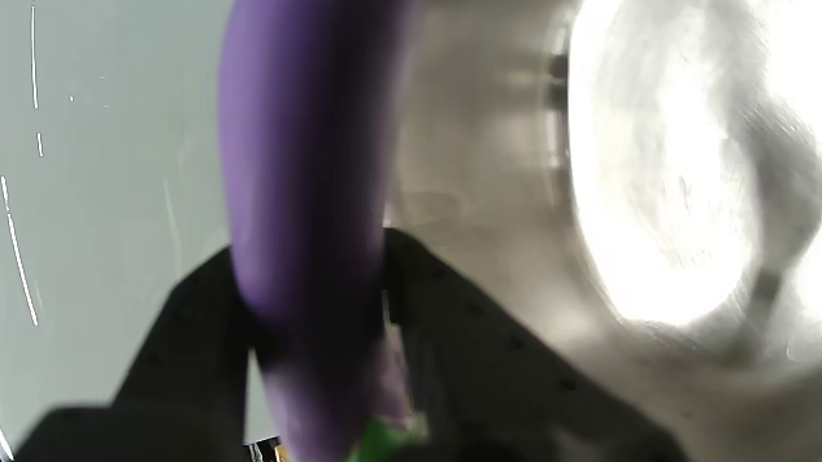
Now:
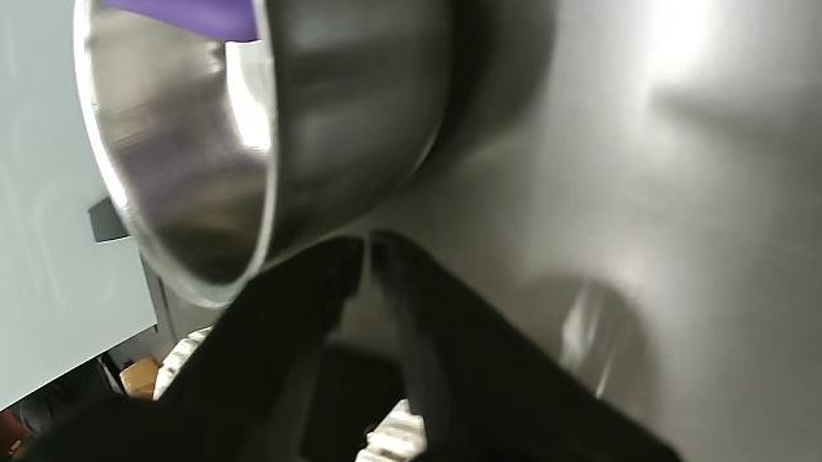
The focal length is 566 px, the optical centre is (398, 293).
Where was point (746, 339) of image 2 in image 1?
out of view
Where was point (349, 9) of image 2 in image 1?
out of view
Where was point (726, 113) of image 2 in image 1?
out of view
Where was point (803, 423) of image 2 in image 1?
out of view
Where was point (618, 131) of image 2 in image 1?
out of view
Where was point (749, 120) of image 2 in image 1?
out of view
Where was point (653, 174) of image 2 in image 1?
out of view
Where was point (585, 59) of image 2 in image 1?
out of view
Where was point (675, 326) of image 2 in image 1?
out of view
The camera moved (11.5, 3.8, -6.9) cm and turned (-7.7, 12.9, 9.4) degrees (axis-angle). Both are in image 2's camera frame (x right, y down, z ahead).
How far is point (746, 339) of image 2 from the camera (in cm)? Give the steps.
Same point in image 1: out of view, so can't triangulate
Depth ≈ 17.5 cm
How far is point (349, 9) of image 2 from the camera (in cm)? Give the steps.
Same point in image 1: out of view, so can't triangulate
Depth ≈ 15.2 cm
